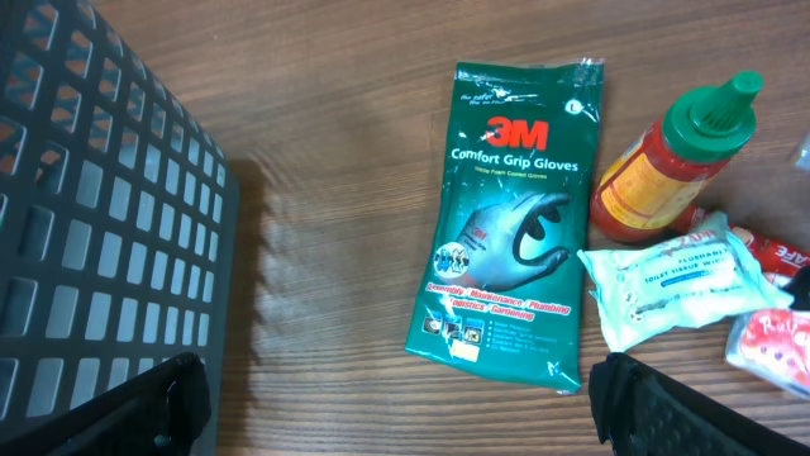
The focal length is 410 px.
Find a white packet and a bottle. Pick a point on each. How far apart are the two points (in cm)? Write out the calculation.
White packet: pixel (685, 283), depth ≈ 30.1 cm
Bottle: pixel (656, 177), depth ≈ 25.2 cm
Gap across the image ≈ 8.8 cm
Depth gap = 30.1 - 25.2 = 4.9 cm
Distance = √(gap across the image² + depth gap²) = √(8.8² + 4.9²) = 10.1 cm
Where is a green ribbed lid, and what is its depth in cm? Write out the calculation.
Position in the image: (710, 120)
Opposite edges: (705, 86), (731, 155)
Span in pixels = √((731 - 705)² + (155 - 86)²) = 74 px
Actual span ≈ 3.8 cm
Depth = focal length · actual span / span in pixels = 410 · 3.8 / 74 = 21.1 cm
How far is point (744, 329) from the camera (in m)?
0.289
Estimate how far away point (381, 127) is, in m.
0.430
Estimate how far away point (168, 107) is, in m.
0.317
